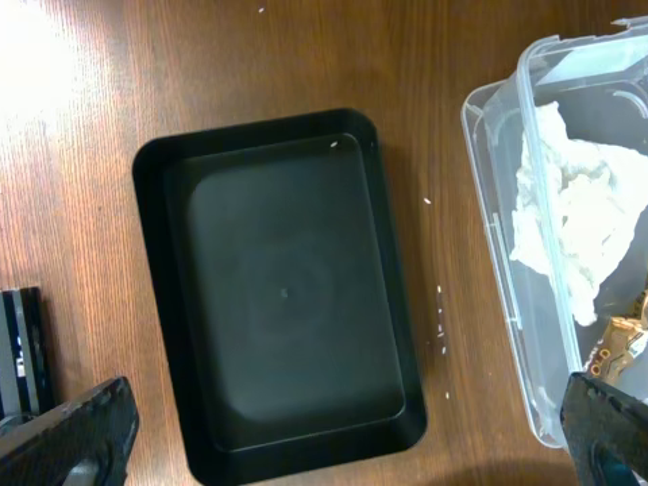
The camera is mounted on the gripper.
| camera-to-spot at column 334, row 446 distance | 372mm |
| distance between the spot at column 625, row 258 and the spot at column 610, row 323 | 67mm |
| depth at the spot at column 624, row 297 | 381mm |
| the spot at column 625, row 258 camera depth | 381mm |
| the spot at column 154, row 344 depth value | 373mm |
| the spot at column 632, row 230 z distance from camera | 359mm |
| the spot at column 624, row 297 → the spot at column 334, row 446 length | 293mm |
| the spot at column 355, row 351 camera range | 380mm |
